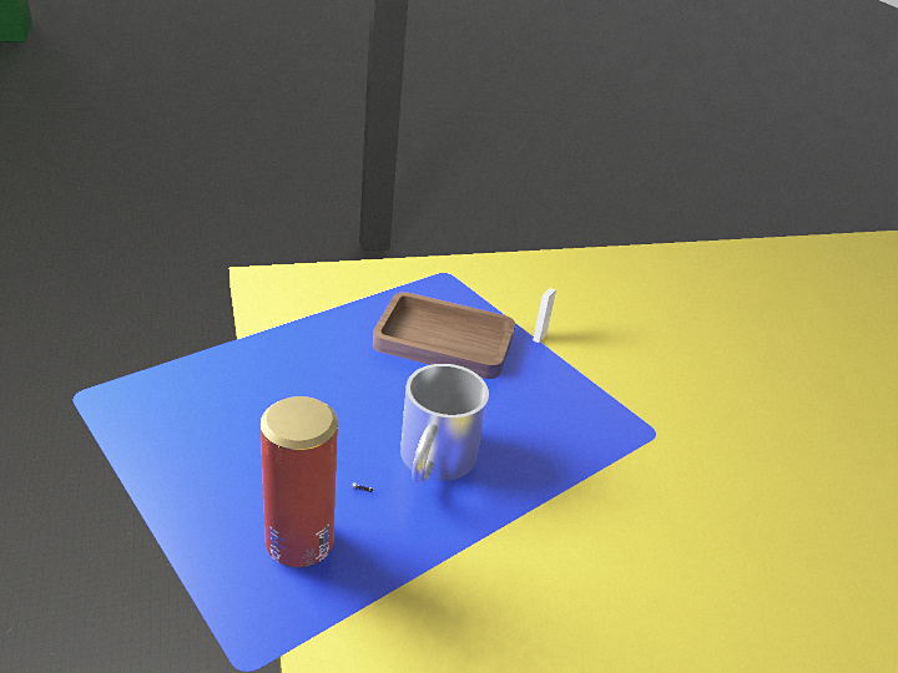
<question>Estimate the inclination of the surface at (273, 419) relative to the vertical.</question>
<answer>89°</answer>
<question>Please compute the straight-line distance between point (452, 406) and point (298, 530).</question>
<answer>21 centimeters</answer>
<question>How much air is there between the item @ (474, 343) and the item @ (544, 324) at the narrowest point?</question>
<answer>2 centimeters</answer>
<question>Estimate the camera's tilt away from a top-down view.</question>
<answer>54°</answer>
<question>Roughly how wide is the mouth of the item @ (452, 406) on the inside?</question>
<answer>6 centimeters</answer>
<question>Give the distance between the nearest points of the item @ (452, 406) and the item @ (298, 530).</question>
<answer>7 centimeters</answer>
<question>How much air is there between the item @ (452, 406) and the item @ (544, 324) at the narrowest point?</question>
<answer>18 centimeters</answer>
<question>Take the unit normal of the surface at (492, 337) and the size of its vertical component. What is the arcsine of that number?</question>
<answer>90°</answer>
